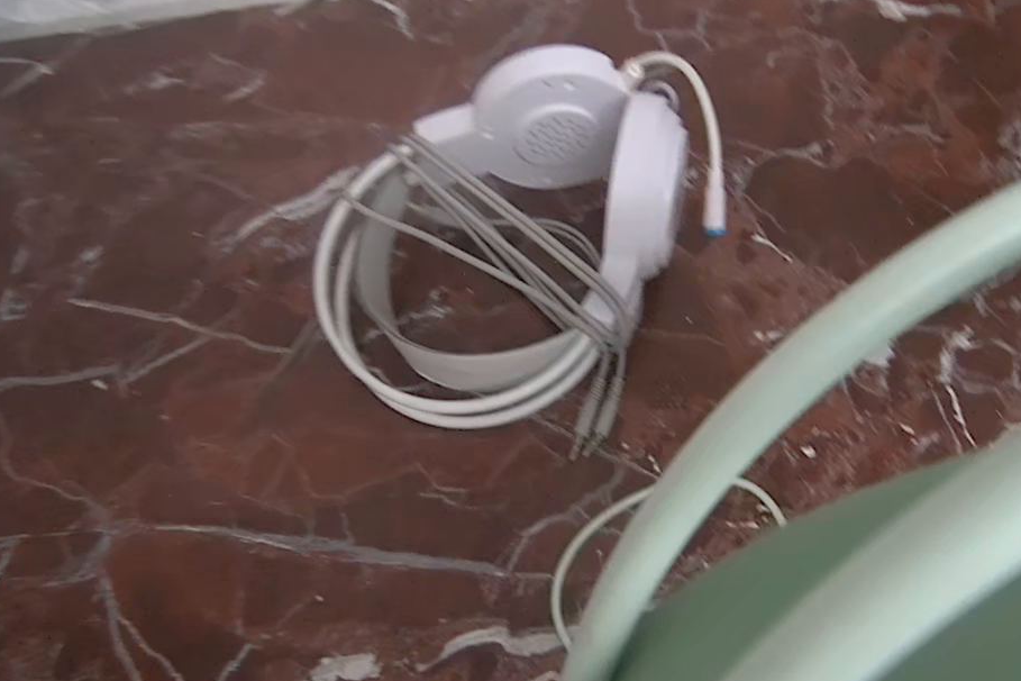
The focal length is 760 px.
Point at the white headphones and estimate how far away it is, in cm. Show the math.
Location: (563, 123)
Edges: (391, 149), (640, 293)
Span in pixels = sqrt((640 - 391)^2 + (293 - 149)^2) = 288 px
Real span ≈ 16.6 cm
Depth = focal length * real span / span in pixels = 760 * 16.6 / 288 = 43.8 cm
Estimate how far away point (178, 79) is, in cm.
53.6
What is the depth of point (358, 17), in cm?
56.6
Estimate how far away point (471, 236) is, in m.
0.460
